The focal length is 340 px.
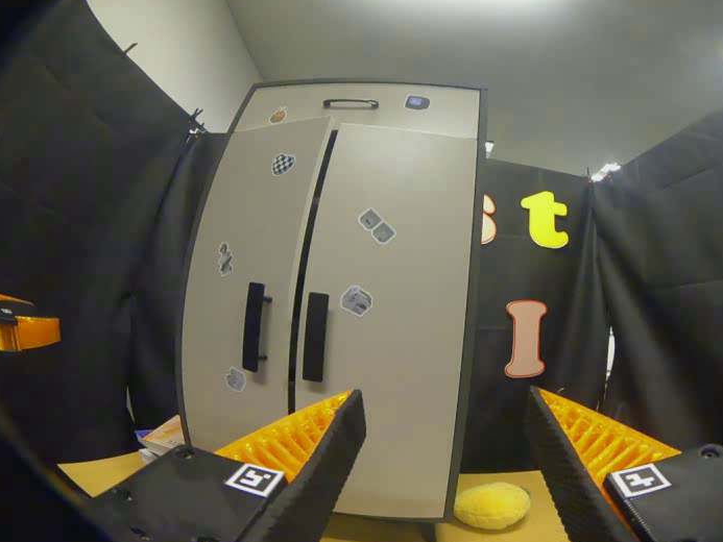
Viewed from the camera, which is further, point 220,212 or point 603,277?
point 603,277

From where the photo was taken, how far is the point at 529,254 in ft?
3.503

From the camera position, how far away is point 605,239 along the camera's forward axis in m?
1.005

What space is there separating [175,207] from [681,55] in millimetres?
2891

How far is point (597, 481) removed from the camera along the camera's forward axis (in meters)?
0.059

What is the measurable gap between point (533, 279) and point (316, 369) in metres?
0.909

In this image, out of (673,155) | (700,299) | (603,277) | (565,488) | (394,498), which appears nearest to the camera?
(565,488)

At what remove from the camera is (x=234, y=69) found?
6.623ft

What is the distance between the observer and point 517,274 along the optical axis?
1.052m

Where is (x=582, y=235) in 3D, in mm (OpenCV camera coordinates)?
(853, -157, 1082)

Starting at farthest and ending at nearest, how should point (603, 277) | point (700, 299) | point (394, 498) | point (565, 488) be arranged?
point (603, 277), point (700, 299), point (394, 498), point (565, 488)

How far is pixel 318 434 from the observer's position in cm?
11.3

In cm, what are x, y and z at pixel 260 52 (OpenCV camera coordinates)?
(-96.1, -190.4, 204.7)

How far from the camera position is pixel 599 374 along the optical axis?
2.978 feet

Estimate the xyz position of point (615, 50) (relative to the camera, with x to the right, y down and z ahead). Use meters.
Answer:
(1.440, -1.588, 1.162)

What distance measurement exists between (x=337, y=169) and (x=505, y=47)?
2.017 meters

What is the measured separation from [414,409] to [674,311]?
848 millimetres

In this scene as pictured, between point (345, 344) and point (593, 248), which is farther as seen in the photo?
point (593, 248)

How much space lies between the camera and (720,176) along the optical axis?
1.583 ft

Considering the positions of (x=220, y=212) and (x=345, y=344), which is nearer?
(x=345, y=344)

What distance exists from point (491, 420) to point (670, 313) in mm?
704

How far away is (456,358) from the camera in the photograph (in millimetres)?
462

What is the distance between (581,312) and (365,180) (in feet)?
3.275
